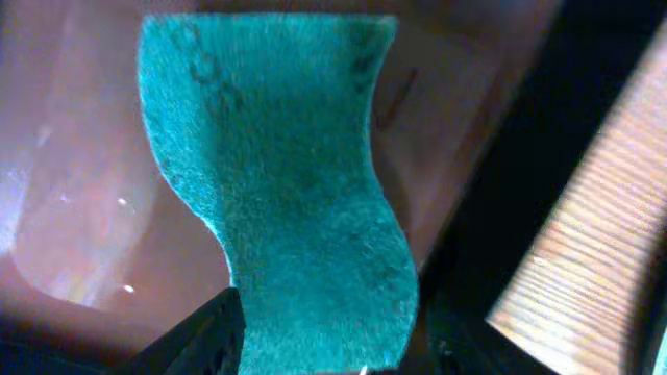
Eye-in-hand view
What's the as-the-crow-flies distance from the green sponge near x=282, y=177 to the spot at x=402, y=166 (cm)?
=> It's about 5cm.
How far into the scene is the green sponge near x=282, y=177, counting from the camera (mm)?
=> Looks like 99mm.
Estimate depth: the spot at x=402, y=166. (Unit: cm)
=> Estimated at 13cm.
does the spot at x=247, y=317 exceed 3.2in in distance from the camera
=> Yes
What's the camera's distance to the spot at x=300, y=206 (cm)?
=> It's 10cm away.
